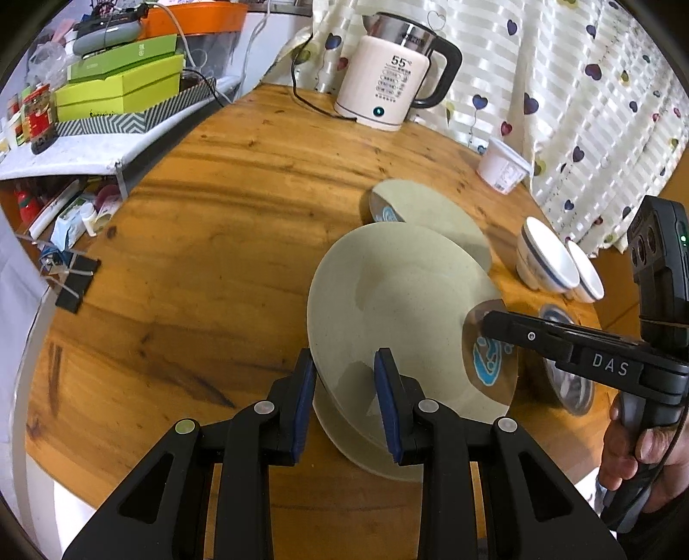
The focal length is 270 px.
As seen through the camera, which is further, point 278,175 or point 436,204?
point 436,204

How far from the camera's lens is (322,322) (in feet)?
0.410

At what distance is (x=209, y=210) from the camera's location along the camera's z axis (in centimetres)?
21.0

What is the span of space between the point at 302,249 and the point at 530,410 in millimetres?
265

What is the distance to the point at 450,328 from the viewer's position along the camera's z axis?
6.35 inches

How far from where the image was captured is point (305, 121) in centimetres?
36.8

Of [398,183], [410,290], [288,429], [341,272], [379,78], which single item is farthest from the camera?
[379,78]

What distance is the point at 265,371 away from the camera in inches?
6.05

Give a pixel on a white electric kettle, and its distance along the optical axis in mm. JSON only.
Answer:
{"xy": [388, 78], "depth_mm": 350}

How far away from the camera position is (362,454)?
12.4 cm

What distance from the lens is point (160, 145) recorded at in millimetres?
311

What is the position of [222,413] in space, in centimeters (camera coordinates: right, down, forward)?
(-7.0, 7.3, 13.1)

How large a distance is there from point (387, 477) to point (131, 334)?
183 millimetres

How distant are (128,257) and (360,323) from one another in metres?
0.189

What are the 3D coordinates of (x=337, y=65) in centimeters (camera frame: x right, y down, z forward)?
(-1.2, -52.8, 46.1)

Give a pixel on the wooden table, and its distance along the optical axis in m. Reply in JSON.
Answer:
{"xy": [207, 241], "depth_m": 0.192}

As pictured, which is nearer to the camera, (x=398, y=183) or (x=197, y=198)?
(x=197, y=198)

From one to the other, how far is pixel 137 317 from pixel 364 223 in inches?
8.53

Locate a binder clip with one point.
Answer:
(78, 280)

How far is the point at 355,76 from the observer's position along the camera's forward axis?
368 mm

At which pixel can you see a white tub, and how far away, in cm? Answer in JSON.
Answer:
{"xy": [502, 166], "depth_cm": 41.2}

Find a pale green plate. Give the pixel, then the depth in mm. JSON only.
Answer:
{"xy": [401, 302], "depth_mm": 161}
